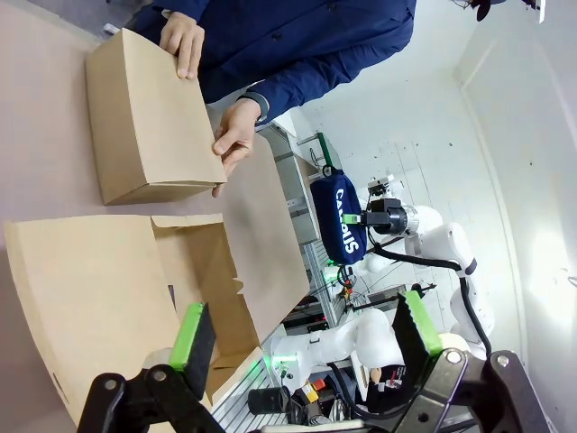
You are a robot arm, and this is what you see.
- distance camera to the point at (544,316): 105.8in
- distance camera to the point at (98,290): 9.4in
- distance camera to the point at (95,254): 9.8in
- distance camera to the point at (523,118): 94.9in
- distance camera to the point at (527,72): 82.6in
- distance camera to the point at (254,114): 23.8in
